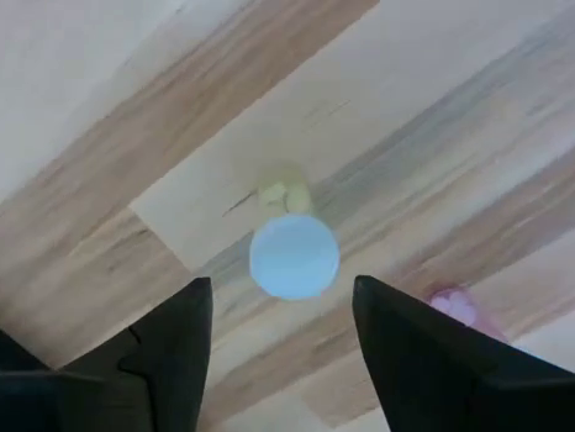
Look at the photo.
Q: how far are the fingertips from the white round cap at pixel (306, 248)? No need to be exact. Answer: Estimated at 2cm.
